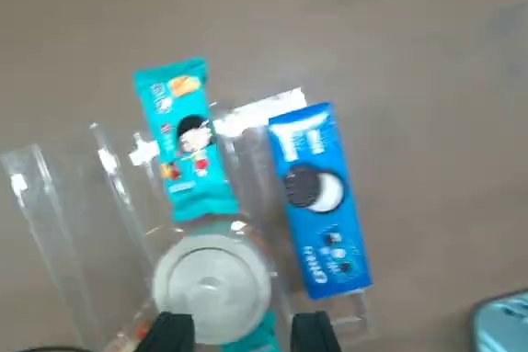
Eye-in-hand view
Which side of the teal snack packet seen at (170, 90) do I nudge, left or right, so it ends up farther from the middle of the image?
right
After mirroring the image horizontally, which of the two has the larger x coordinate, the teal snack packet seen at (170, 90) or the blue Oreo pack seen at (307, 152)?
the teal snack packet
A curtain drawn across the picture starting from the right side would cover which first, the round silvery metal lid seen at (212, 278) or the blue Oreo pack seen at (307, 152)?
the blue Oreo pack
